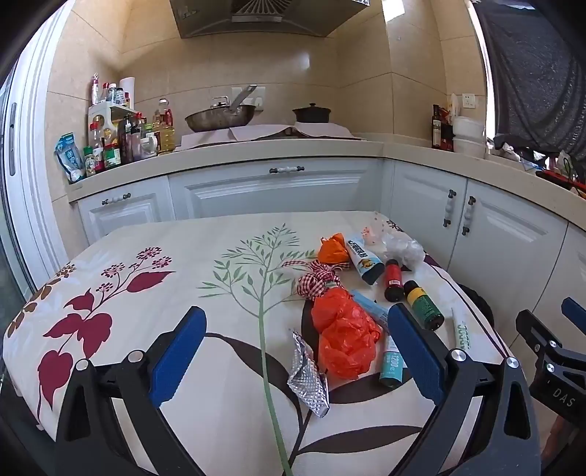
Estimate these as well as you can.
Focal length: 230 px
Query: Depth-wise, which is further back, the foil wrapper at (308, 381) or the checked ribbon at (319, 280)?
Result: checked ribbon
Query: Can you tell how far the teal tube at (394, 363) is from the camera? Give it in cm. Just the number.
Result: 15.4
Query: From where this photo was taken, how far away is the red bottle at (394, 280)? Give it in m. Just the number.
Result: 0.241
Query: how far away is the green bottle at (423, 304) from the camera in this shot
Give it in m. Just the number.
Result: 0.202
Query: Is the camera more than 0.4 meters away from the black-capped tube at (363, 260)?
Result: No.
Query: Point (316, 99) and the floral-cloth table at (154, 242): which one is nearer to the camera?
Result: floral-cloth table at (154, 242)
